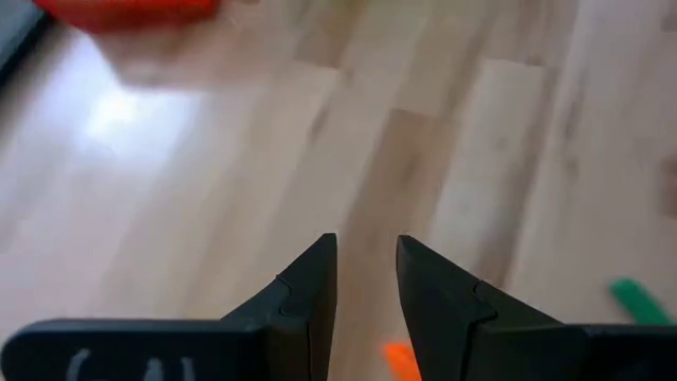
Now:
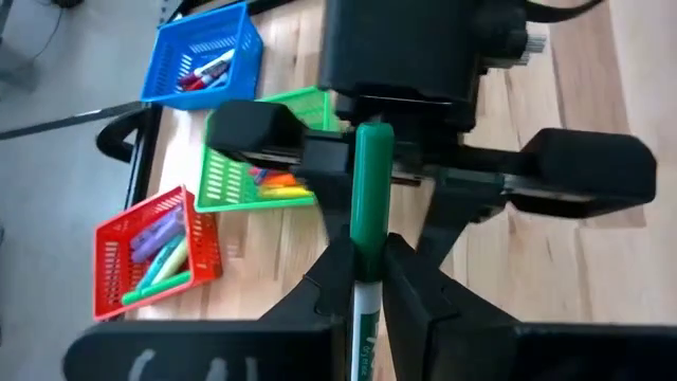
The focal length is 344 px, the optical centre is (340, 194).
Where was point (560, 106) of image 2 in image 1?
out of view
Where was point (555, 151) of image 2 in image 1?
moved
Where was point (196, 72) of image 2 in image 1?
out of view
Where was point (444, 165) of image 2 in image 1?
moved
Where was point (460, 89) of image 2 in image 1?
moved
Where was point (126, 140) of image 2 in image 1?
out of view
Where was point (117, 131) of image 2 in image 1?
out of view
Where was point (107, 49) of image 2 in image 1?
out of view
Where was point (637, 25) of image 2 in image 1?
out of view
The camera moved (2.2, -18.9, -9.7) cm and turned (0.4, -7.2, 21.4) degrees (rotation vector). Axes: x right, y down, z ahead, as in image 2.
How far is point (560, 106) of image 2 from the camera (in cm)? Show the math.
Same point in image 1: out of view, so can't triangulate
Depth ≈ 27.9 cm
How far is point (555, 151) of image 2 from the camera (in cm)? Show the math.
Same point in image 1: it moved, so can't triangulate
Depth ≈ 12.5 cm
